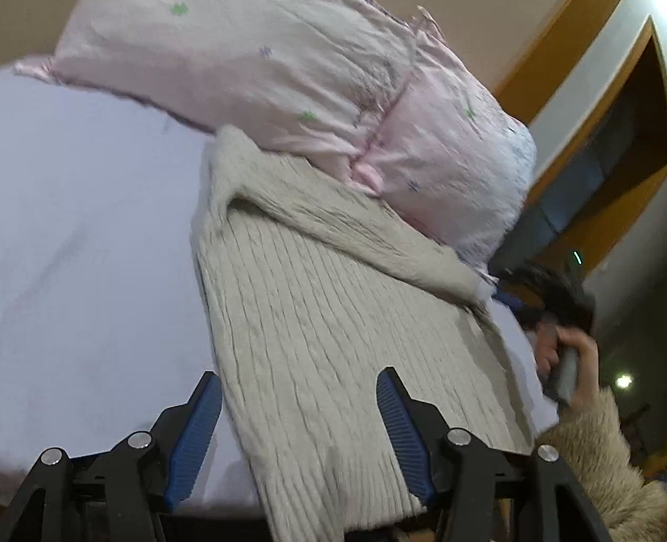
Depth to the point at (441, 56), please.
49.5 cm
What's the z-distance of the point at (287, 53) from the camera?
35.2 cm
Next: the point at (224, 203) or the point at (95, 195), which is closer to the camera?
the point at (95, 195)
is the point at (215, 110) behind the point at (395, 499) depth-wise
yes
